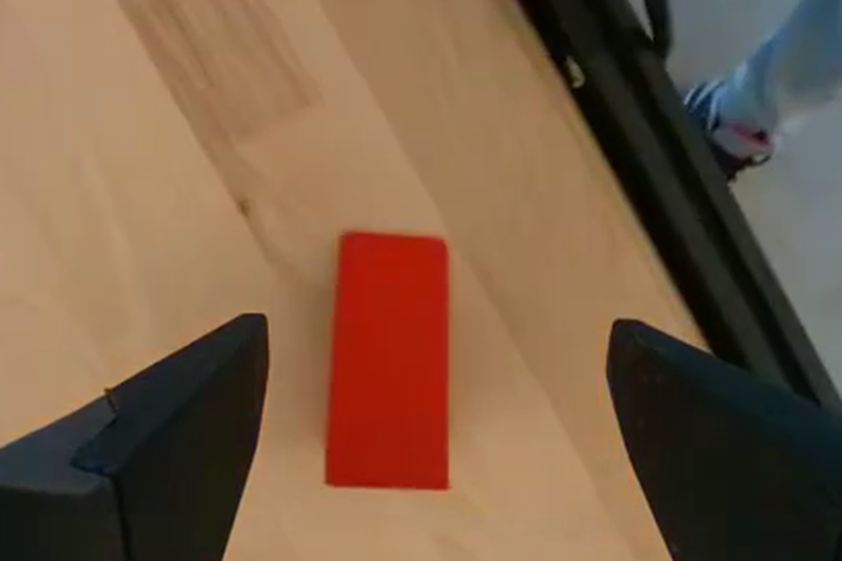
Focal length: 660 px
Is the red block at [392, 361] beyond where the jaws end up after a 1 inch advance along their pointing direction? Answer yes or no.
Yes.
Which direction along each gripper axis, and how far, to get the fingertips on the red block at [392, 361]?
Left 5 mm, down 37 mm and forward 59 mm.
